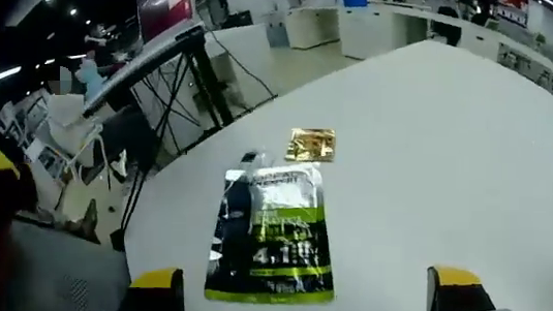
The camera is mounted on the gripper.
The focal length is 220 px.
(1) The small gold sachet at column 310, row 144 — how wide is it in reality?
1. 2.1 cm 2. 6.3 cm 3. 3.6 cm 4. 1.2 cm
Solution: 2
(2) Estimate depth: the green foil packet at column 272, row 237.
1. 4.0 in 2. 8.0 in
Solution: 2
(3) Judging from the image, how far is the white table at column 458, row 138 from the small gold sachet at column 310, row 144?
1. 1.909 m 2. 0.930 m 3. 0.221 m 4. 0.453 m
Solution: 3
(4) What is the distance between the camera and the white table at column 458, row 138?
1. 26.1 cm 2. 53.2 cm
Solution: 1
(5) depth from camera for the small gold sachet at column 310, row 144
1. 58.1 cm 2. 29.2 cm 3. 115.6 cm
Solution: 2
